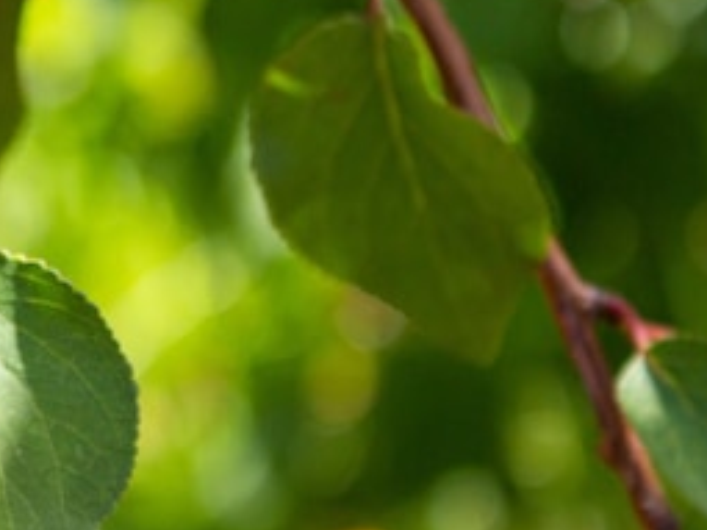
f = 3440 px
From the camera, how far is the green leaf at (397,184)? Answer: 38.9 centimeters.
